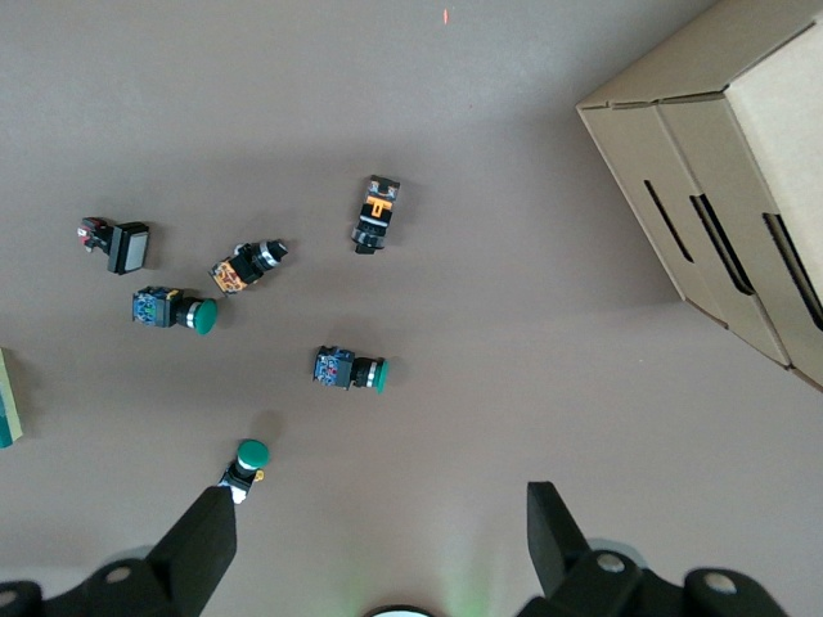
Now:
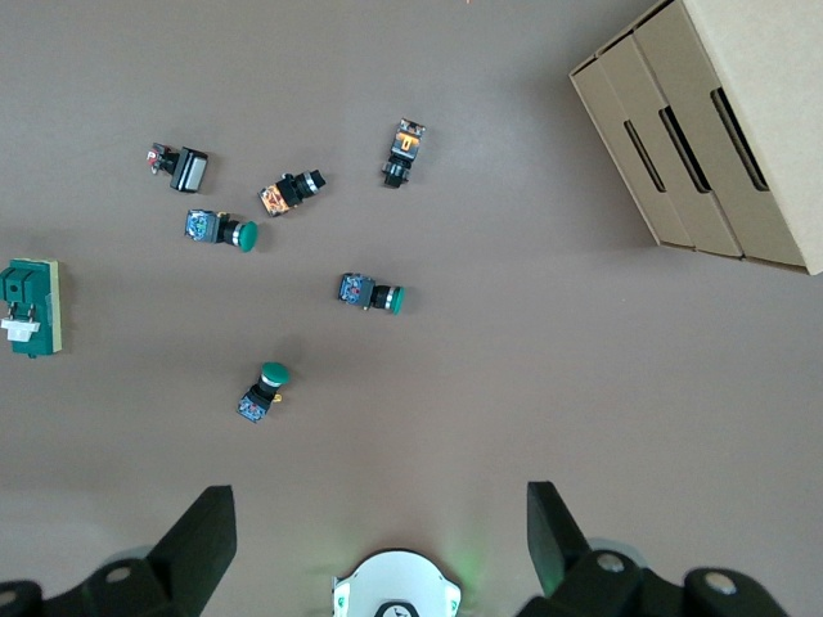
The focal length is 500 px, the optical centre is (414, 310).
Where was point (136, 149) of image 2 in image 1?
[65, 224]
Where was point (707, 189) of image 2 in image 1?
[750, 290]
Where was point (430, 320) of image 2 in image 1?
[419, 391]
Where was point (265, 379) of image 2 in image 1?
[242, 463]
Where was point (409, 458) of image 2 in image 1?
[406, 524]
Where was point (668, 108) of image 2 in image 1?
[702, 196]
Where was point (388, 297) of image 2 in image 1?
[370, 375]
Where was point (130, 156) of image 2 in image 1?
[59, 231]
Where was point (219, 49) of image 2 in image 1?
[143, 100]
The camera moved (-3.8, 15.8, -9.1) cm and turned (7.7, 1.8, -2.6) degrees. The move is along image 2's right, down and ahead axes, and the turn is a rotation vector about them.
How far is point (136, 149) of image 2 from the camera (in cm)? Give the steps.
Same point in image 1: (65, 224)
Lens distortion: small
With the camera's turn undone = (65, 224) rotated by (-7.7, -1.8, 2.6) degrees = (50, 275)
Parallax in y = 275 - 149 = 126 px
Pixels from centre = 275 - 310 = -35 px
Depth = (focal length * move down - pixels from centre * move ahead) / parallax = (500 * 15.8 - (-35) * (-9.1)) / 126 = (7900 - 318.5) / 126 = 7581.5 / 126 = 60.2 cm
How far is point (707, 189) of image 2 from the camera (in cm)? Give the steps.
Same point in image 1: (750, 290)
Lens distortion: small
With the camera's turn undone = (750, 290) rotated by (-7.7, -1.8, 2.6) degrees = (729, 372)
Parallax in y = 372 - 189 = 183 px
Pixels from centre = 372 - 310 = 62 px
Depth = (focal length * move down - pixels from centre * move ahead) / parallax = (500 * 15.8 - 62 * (-9.1)) / 183 = (7900 - (-564.2)) / 183 = 8464.2 / 183 = 46.3 cm
